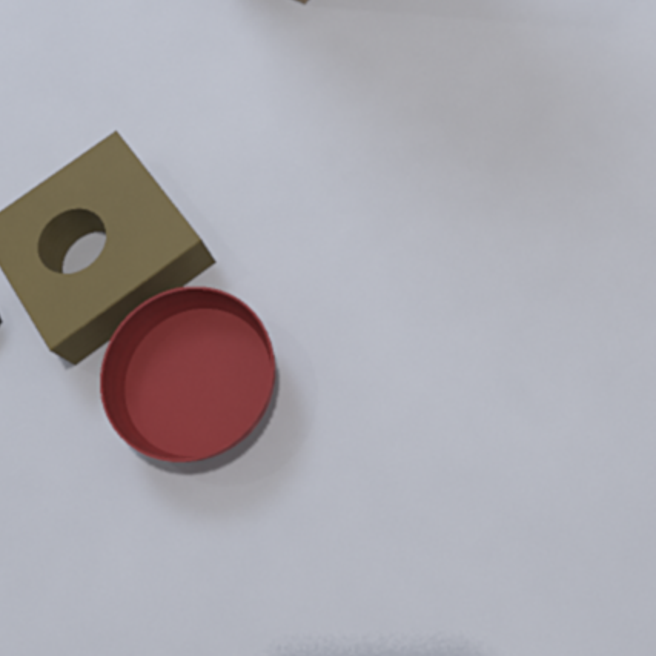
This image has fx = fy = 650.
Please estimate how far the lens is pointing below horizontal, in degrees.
70
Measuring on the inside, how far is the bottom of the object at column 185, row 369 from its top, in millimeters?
15
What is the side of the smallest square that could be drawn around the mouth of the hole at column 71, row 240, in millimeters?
30
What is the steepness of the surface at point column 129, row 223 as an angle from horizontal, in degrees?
0
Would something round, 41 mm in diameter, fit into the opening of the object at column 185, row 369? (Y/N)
Y
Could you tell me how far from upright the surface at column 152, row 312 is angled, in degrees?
11
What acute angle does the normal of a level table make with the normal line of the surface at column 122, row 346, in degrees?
80
